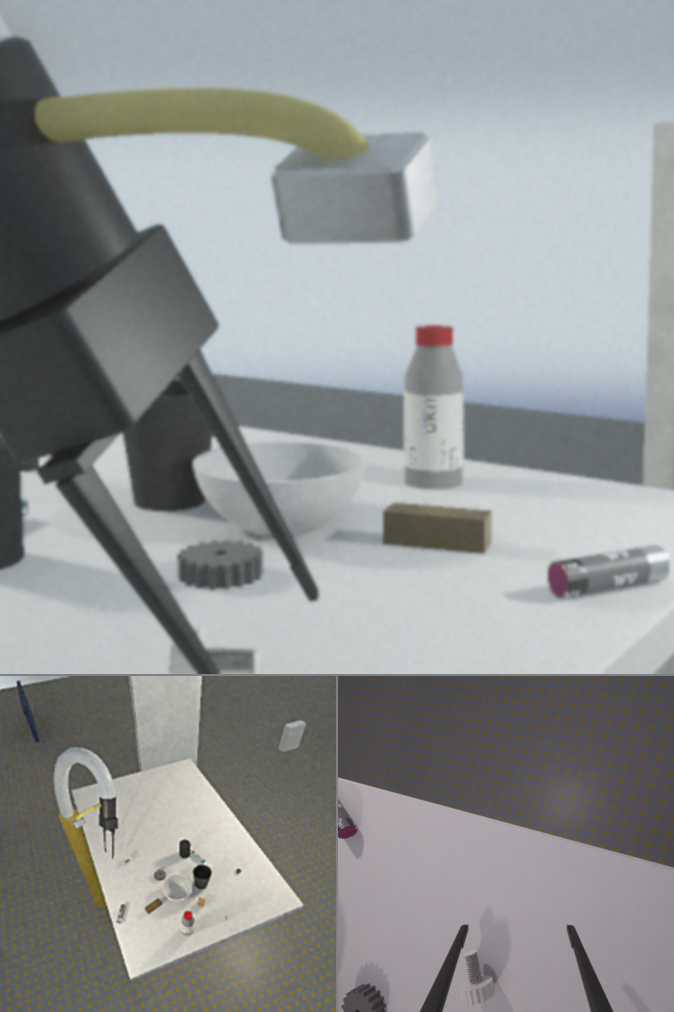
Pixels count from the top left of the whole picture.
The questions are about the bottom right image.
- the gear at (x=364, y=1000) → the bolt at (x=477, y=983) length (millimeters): 143
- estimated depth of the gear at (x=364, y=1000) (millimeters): 275
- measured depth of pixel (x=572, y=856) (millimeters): 206
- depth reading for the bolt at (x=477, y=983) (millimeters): 218
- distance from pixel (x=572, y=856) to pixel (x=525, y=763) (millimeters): 999
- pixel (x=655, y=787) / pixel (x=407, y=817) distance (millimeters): 946
